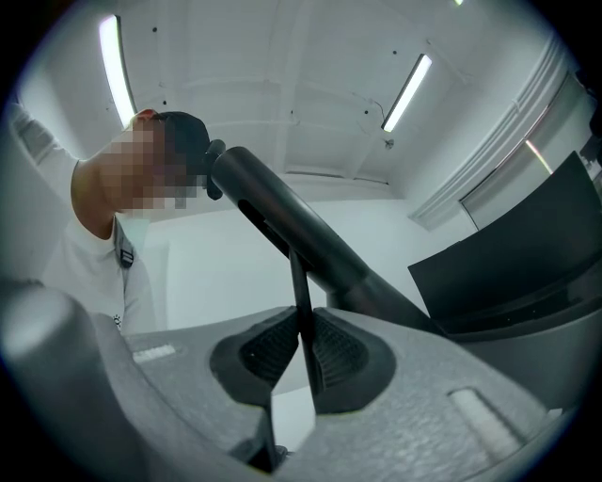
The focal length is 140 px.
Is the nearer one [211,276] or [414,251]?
[211,276]

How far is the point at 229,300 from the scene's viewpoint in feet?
4.059

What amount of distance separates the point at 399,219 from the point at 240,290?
2.829 metres

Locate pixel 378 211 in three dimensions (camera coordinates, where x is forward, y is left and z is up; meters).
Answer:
(2.361, -1.366, 0.482)

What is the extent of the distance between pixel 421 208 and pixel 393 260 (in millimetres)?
1494

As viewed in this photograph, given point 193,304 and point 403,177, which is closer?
point 193,304

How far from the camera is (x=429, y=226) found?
2555 mm

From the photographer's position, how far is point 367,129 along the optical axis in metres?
2.082

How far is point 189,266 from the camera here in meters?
1.298

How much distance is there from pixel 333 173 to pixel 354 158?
0.529 m

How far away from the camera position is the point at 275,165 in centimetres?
232.5

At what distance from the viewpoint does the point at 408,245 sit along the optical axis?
2.117m

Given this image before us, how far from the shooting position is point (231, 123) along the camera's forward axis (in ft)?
4.111

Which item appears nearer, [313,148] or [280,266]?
[280,266]

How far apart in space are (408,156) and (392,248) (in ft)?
7.742

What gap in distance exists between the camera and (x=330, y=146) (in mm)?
2371

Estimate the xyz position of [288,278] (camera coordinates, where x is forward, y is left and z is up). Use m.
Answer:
(1.477, 0.153, -0.427)

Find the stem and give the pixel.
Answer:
(301, 312)
